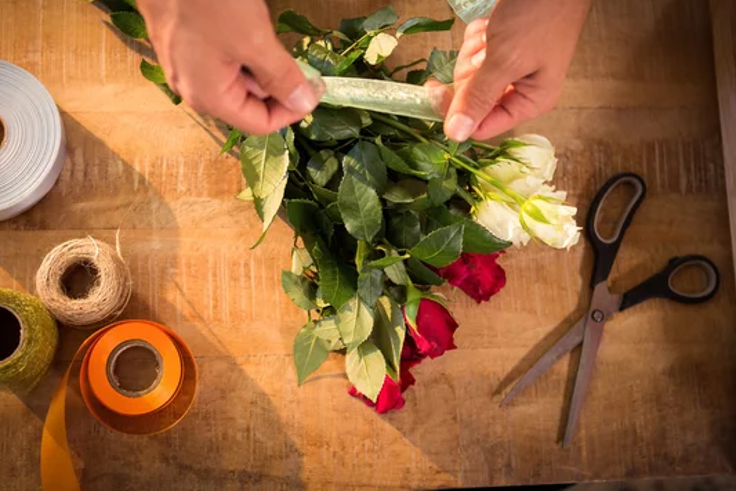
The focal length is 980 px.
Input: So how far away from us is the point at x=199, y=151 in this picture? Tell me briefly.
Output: Maybe 30.1in.
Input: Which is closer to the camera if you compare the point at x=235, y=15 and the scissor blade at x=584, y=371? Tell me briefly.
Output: The point at x=235, y=15 is in front.
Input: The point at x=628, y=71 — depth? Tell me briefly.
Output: 31.4in from the camera.
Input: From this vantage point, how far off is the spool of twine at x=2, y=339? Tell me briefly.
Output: Close to 28.1in.
